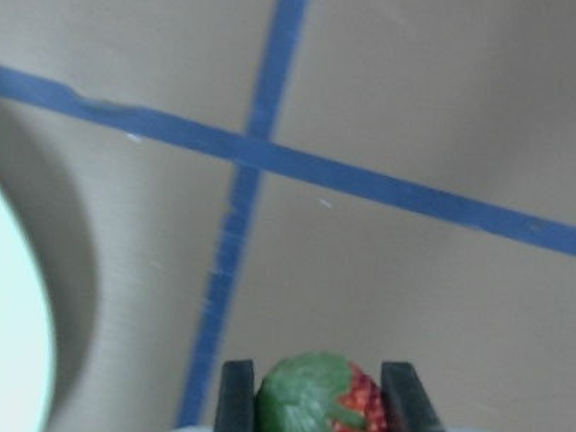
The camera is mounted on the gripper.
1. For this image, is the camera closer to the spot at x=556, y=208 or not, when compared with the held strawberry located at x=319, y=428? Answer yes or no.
No.
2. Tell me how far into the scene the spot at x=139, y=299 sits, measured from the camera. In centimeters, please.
The spot at x=139, y=299 appears at a camera distance of 22.6 centimeters.
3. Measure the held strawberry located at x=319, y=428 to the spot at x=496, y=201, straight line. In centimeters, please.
The held strawberry located at x=319, y=428 and the spot at x=496, y=201 sit about 11.3 centimeters from each other.
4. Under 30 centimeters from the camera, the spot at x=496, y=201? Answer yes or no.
Yes.
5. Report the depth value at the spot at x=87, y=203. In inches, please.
From the viewpoint of this photo, the spot at x=87, y=203 is 8.5 inches away.
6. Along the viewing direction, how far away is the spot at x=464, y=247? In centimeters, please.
From where the picture was taken, the spot at x=464, y=247 is about 22.1 centimeters away.
